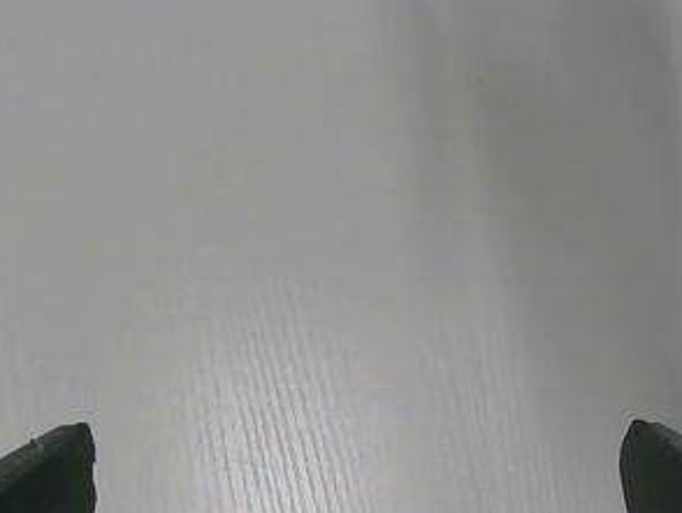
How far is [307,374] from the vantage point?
1.149 feet

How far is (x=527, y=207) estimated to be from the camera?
0.41 meters

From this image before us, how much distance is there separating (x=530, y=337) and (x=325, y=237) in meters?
0.11

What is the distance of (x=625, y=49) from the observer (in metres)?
0.44

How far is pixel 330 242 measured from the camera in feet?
1.19

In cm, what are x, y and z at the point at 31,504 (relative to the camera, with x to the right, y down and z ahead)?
(-4.2, 3.4, 12.1)

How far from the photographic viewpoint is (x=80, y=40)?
331 millimetres

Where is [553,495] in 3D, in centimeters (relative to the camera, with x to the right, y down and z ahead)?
(9.4, 10.6, 39.2)

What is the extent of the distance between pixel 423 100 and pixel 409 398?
0.12 meters

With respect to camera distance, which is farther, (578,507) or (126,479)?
(578,507)

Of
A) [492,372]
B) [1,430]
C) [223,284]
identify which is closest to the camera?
[1,430]

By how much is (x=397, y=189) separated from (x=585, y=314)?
109 mm

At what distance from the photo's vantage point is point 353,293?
36.3 cm

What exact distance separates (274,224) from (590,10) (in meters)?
0.20

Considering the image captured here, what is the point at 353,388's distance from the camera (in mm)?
358

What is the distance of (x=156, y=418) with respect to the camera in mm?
323

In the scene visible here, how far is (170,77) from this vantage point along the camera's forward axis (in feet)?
1.13

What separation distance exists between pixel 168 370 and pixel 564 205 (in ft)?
0.65

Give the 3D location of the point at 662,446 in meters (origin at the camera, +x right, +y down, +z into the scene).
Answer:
(0.048, 0.028, 0.131)

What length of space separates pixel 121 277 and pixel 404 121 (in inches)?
5.33

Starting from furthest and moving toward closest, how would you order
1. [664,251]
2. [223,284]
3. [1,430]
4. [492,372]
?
[664,251] > [492,372] > [223,284] > [1,430]

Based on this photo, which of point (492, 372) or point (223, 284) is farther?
point (492, 372)
